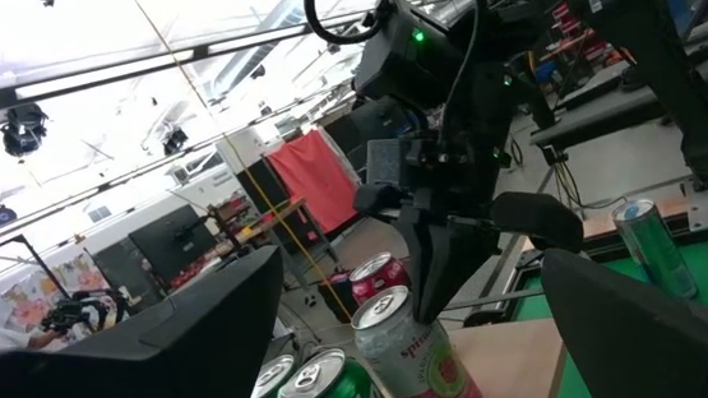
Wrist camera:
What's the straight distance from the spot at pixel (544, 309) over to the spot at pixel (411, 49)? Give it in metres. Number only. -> 0.540
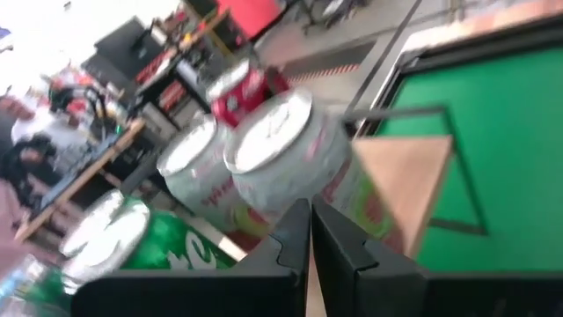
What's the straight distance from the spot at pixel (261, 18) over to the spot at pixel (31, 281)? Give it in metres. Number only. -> 5.077
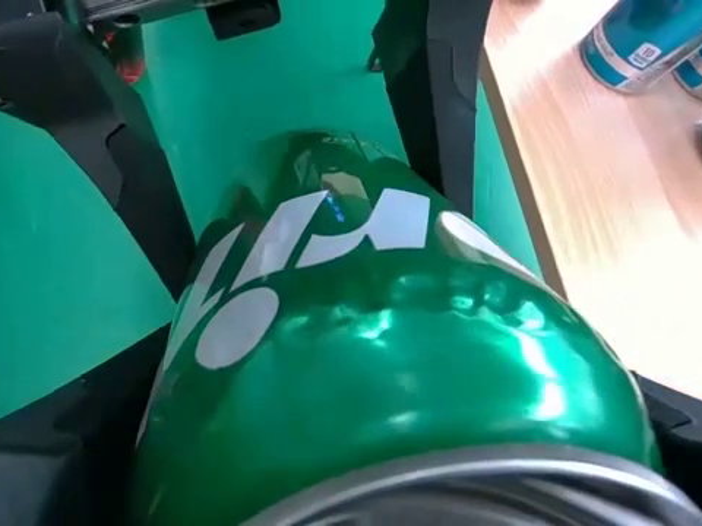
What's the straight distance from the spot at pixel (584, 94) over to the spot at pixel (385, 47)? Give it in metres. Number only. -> 0.206
